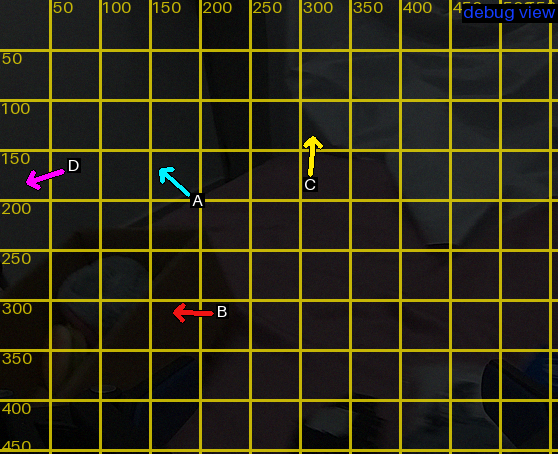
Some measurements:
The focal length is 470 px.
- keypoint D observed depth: 1.33 m
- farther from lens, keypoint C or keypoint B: keypoint C
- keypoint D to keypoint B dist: 1.25 m
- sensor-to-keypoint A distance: 1.66 m
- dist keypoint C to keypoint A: 1.03 m
